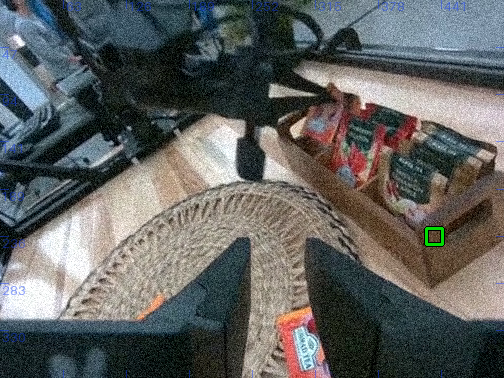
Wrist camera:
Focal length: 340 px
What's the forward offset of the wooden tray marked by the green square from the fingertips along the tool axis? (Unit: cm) 10.2
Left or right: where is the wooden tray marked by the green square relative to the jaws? right
